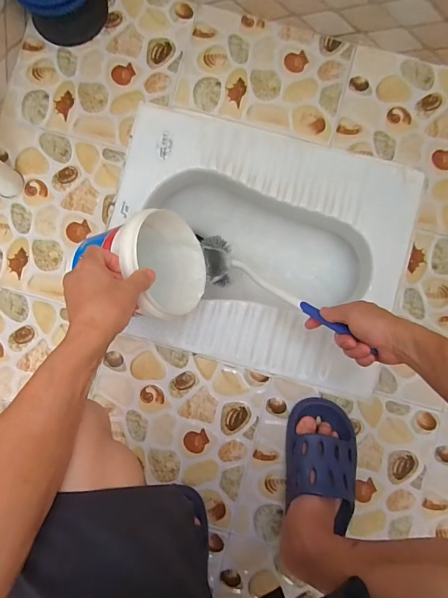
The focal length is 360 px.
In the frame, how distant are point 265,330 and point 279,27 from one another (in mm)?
553

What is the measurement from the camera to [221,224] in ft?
2.516

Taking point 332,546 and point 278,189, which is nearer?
point 332,546

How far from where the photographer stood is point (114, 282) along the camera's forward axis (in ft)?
1.279

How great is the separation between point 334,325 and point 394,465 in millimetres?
305

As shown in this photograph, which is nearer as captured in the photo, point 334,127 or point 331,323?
point 331,323

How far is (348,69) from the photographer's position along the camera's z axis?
2.160ft

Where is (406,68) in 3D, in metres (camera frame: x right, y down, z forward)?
(0.331, -0.418, 0.653)

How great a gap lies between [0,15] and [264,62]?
45.6cm

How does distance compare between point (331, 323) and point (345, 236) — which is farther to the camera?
point (345, 236)

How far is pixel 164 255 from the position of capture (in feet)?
1.810

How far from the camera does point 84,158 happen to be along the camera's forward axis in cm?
65.4

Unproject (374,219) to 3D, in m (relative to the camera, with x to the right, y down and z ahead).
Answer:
(0.269, -0.141, 0.642)

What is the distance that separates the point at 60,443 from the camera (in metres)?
0.311

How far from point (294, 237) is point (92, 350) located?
51.5 cm

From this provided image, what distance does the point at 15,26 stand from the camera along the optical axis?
64.2 centimetres

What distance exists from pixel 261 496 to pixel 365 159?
0.620 metres

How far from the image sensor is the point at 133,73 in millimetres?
662

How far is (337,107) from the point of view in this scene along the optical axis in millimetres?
653

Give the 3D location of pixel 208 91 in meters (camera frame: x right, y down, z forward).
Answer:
(-0.028, -0.377, 0.654)

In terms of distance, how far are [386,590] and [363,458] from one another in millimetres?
308
